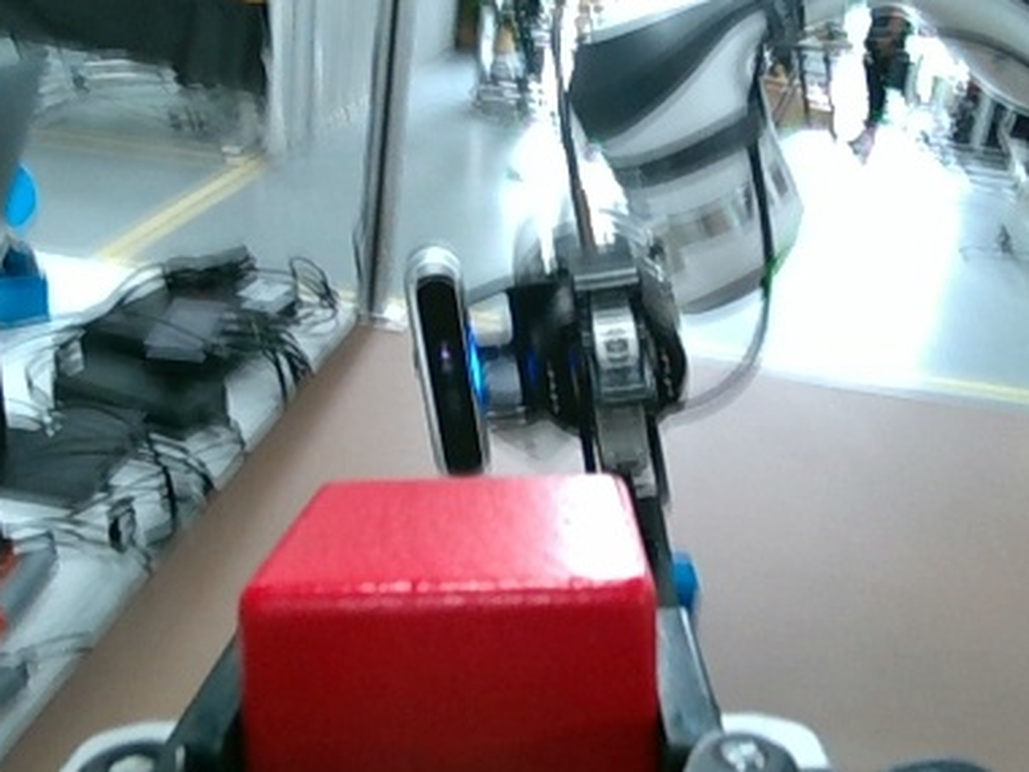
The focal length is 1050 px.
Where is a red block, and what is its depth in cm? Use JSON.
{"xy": [450, 635], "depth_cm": 12.8}
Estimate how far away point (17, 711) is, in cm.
74.1
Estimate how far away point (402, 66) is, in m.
1.428
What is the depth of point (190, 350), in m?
1.208
